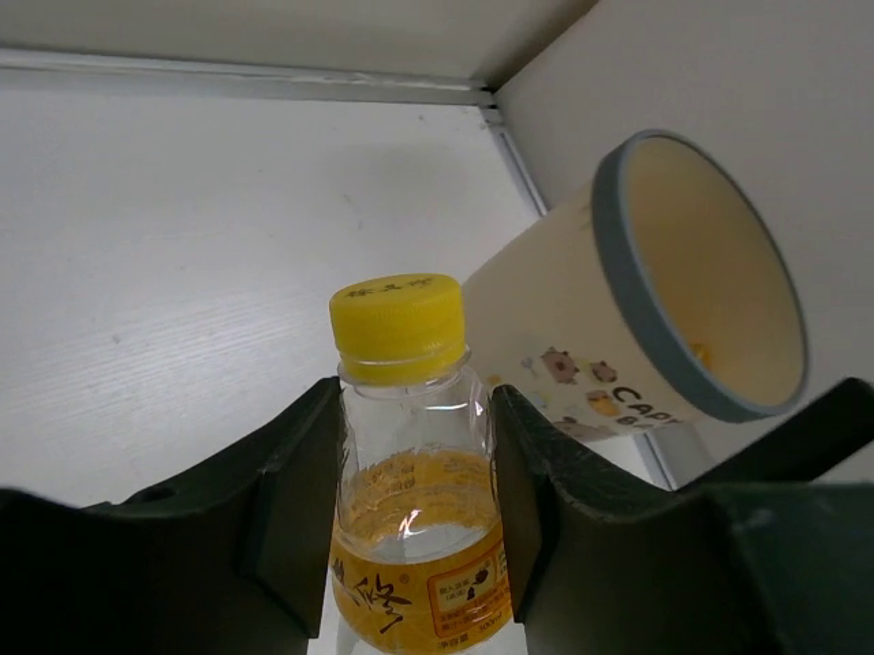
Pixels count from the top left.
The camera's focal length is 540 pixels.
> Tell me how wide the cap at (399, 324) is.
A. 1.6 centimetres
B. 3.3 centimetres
B
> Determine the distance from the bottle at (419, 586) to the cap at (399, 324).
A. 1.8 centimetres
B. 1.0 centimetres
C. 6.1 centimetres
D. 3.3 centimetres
C
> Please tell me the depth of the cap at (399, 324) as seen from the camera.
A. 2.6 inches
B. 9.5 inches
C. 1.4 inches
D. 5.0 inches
D
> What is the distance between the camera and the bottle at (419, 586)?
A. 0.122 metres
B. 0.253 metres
A
